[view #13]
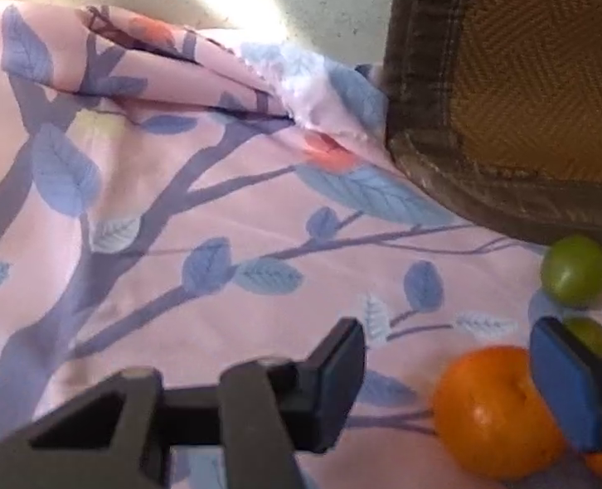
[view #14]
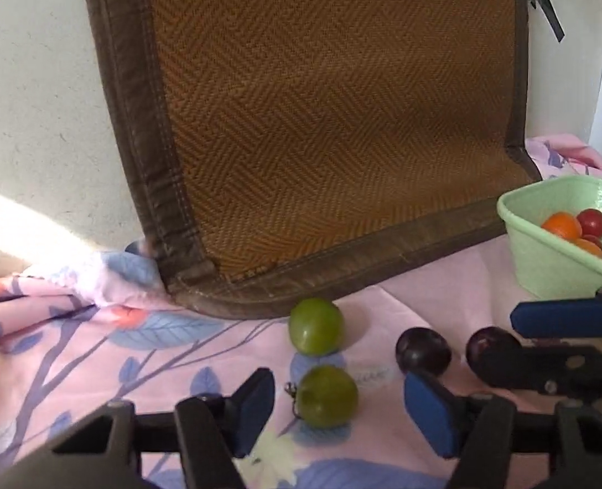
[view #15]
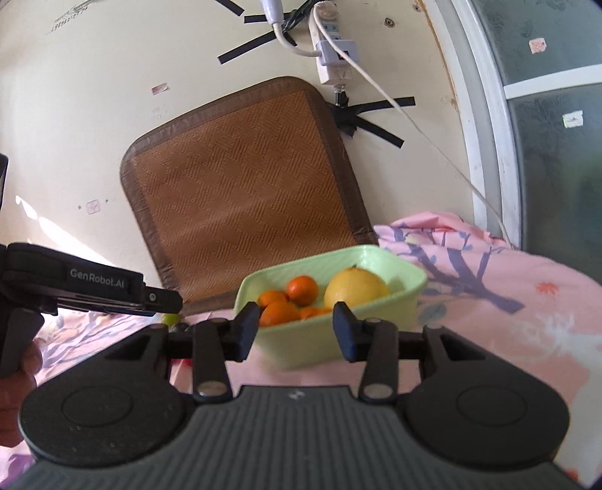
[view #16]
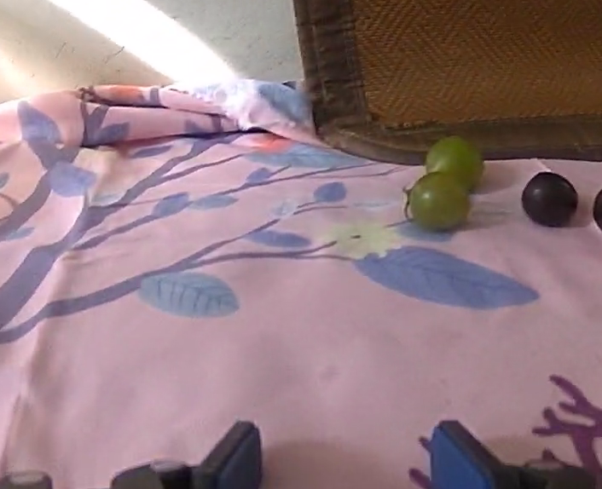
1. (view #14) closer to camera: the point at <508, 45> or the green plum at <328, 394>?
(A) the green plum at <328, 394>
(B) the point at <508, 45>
A
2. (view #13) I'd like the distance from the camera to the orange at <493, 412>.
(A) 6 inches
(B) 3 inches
A
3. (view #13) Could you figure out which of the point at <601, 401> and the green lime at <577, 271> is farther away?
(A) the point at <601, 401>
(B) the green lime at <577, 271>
B
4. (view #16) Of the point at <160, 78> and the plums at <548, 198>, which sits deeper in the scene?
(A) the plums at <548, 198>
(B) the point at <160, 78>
B
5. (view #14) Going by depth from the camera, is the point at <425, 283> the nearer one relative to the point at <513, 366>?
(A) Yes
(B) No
B
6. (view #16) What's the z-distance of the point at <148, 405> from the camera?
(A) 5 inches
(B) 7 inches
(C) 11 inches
B
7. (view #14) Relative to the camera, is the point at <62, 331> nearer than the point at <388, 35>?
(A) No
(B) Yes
B
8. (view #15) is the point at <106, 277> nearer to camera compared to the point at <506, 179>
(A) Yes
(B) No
A
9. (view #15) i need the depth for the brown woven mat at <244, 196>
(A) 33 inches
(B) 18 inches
B
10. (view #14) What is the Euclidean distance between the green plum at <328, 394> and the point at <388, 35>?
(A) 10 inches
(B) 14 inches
A
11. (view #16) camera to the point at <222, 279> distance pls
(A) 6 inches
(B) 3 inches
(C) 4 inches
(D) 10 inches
D
